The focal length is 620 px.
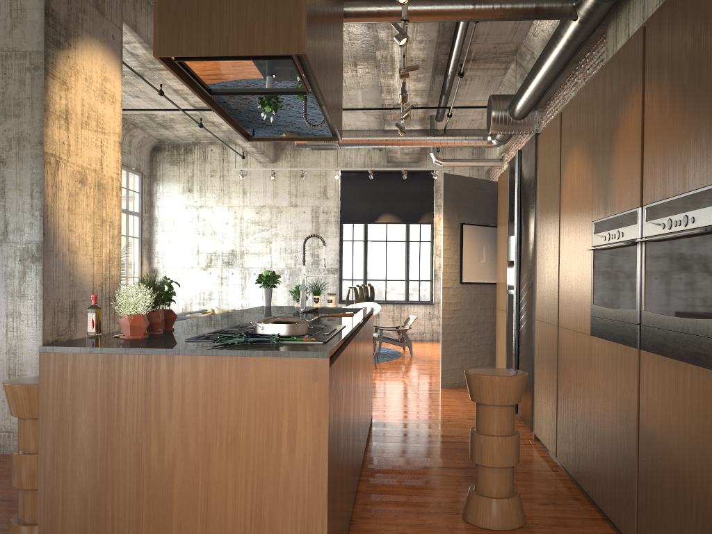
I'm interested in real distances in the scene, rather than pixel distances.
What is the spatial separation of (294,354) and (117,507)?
3.29 feet

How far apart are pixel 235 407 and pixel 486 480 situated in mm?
2058

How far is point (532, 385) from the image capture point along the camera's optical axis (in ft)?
20.0

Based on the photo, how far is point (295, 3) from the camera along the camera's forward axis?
102 inches

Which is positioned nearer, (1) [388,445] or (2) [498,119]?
(1) [388,445]

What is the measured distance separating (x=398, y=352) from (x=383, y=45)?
23.1 ft

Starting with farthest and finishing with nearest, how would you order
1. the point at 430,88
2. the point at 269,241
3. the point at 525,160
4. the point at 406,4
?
the point at 269,241 → the point at 430,88 → the point at 525,160 → the point at 406,4

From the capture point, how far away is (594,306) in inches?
167

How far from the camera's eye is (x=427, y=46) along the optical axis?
26.8 feet

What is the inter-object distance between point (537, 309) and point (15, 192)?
4.87 meters

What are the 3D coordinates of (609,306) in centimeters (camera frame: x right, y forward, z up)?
(162, 394, -13)

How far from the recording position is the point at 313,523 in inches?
101

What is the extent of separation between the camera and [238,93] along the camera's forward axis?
10.5 feet

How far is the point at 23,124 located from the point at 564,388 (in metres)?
5.10

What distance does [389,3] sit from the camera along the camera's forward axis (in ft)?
20.5

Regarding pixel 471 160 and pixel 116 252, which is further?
pixel 471 160

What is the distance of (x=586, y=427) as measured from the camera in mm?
4379

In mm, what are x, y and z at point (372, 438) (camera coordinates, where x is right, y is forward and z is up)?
(161, 6079, -1494)

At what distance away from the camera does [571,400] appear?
4.75 metres

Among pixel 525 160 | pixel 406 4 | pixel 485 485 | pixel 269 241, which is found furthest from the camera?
pixel 269 241

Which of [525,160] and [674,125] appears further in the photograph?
[525,160]

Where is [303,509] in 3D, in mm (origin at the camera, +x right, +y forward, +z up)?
(-218, 2557, -923)

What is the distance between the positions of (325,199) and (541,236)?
434 inches
